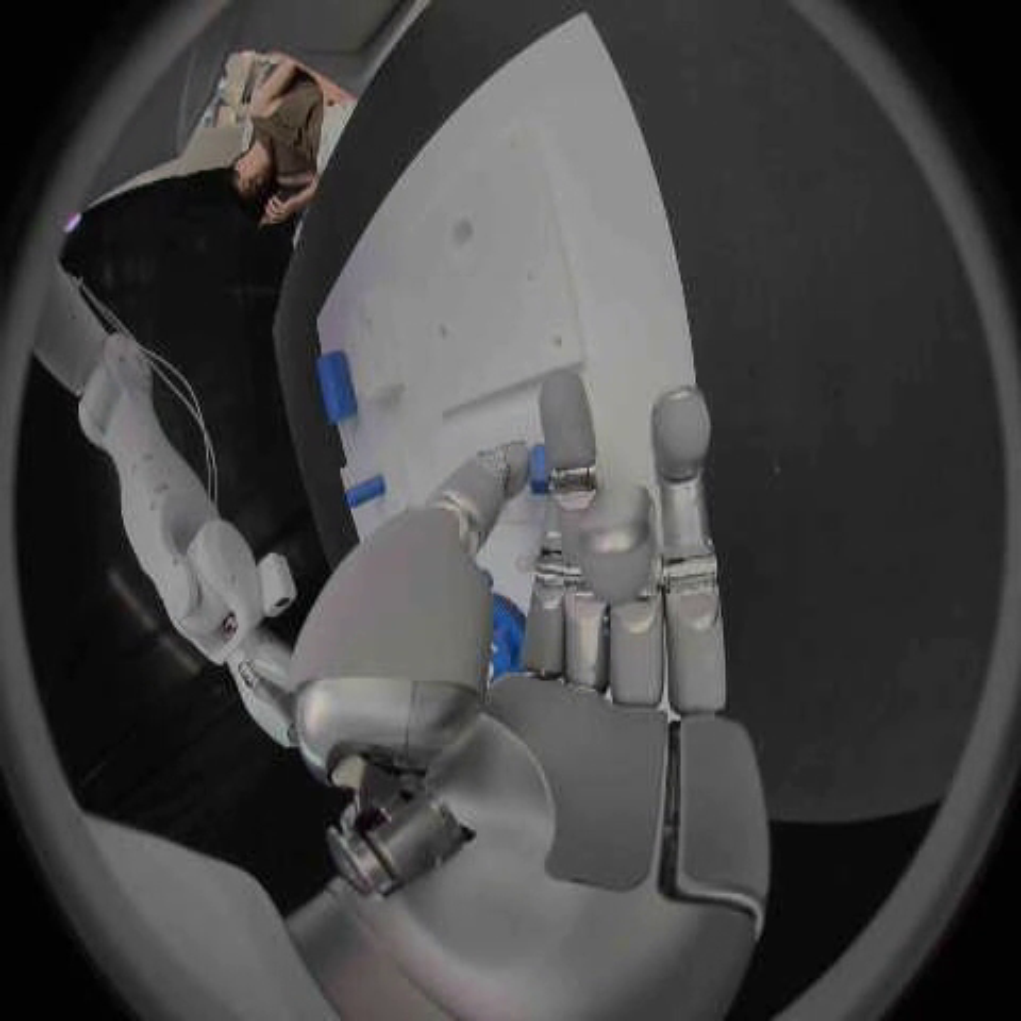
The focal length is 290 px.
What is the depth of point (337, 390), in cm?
27.3
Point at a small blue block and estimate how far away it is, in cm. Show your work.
Position in the image: (335, 371)
Edge pixels: (329, 354), (343, 419)
Size in the image = √((343 − 329)² + (419 − 354)²) = 66 px
Physical size ≈ 6.1 cm
Depth = focal length × physical size / size in the image = 290 × 6.1 / 66 = 26.8 cm
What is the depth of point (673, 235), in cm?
9.4
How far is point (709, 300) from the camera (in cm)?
9.6
